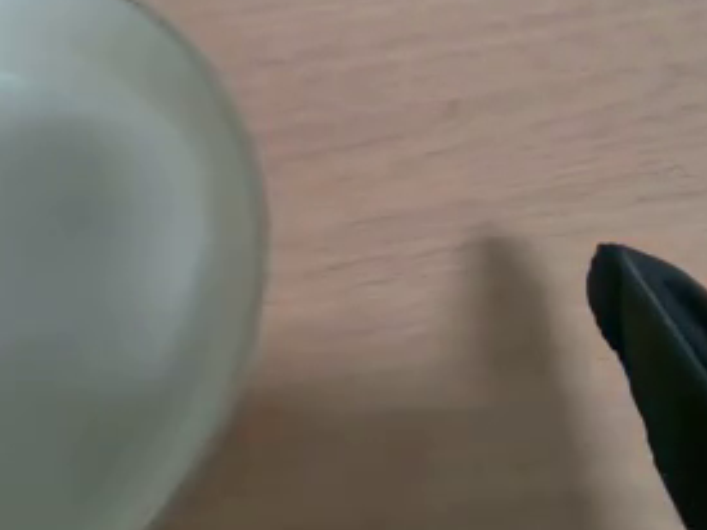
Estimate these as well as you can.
**Question:** Please report the distance between the lens and point (70, 358).
**Answer:** about 164mm

**Question:** Along the viewing direction, how far away is point (435, 45)?
**Answer:** about 206mm

**Question:** Camera distance of point (584, 140)?
**Answer:** about 188mm

**Question:** Tell me how far it is between point (584, 140) and point (70, 358).
**Answer:** about 116mm

**Question:** What's the depth of point (350, 361) in this frame?
**Answer:** about 162mm

**Question:** How much farther off is point (579, 47) than point (659, 374)?
**Answer:** about 91mm

**Question:** Tell me the distance between the camera and point (289, 176).
**Answer:** about 188mm

